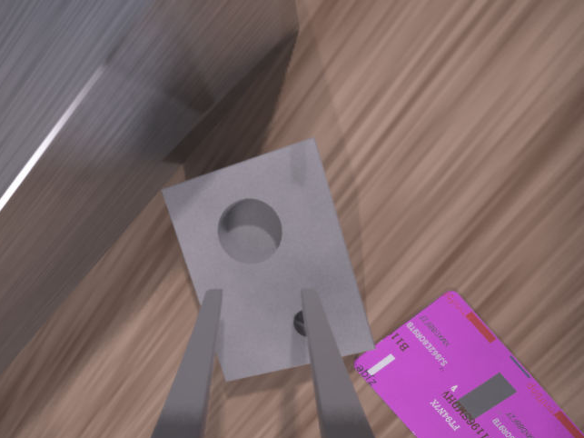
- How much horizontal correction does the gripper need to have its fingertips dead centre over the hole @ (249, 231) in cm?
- 1.9 cm
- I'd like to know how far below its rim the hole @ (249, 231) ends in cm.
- 1.5 cm
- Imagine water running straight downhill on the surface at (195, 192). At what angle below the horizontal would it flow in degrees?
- 0 deg
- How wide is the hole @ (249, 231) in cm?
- 2.4 cm
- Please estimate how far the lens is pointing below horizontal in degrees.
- 83 deg
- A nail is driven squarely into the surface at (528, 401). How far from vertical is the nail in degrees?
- 0 deg
